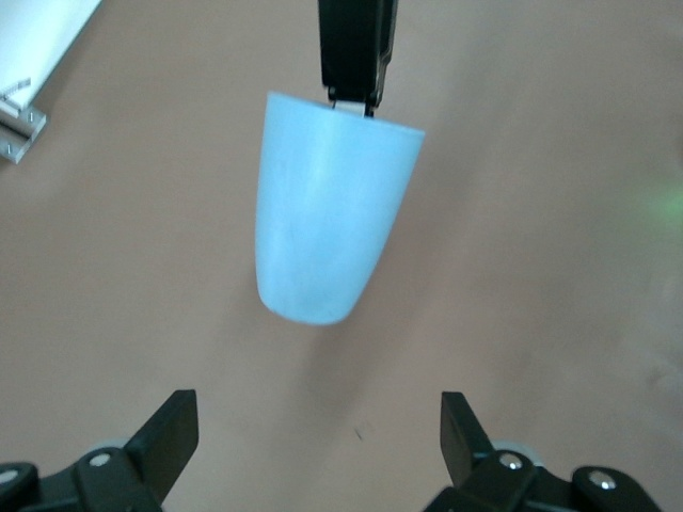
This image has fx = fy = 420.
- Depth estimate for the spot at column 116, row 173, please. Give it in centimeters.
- about 61.9 centimetres
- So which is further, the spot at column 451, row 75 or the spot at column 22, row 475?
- the spot at column 451, row 75
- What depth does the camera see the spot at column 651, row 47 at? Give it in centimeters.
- about 66.8 centimetres
